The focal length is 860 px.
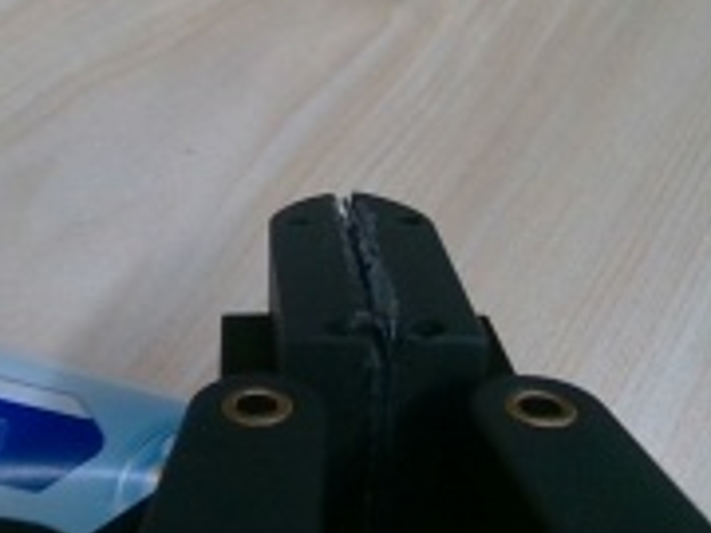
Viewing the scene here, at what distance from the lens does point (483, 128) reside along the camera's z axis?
19.0cm

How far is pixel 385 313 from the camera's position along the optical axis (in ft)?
0.28

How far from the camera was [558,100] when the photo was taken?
0.20 meters

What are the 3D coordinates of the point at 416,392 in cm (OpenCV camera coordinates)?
(0.5, 1.2, 8.2)

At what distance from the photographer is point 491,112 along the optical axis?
0.19 metres

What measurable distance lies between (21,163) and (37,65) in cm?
2.4

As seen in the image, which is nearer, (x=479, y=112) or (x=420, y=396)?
(x=420, y=396)

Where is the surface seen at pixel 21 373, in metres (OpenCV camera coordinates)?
(-0.044, 0.014, 0.110)

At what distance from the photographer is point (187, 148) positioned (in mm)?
167

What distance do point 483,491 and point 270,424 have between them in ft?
0.06

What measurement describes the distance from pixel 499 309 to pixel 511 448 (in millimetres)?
102

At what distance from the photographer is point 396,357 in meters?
0.08

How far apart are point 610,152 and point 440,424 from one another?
131 mm

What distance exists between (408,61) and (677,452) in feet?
0.32

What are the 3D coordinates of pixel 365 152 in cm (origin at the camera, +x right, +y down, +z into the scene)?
(0.2, -2.4, 17.8)

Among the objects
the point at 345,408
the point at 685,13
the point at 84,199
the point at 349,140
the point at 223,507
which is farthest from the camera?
the point at 685,13

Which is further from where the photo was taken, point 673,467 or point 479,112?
point 479,112

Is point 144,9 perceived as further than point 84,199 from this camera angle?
Yes

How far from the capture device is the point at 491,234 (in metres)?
0.18

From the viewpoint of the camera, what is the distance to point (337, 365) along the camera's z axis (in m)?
0.08

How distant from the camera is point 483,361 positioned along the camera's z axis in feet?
0.27

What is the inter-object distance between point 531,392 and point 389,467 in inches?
0.62

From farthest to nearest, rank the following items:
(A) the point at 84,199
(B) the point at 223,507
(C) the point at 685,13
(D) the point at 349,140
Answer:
(C) the point at 685,13 → (D) the point at 349,140 → (A) the point at 84,199 → (B) the point at 223,507
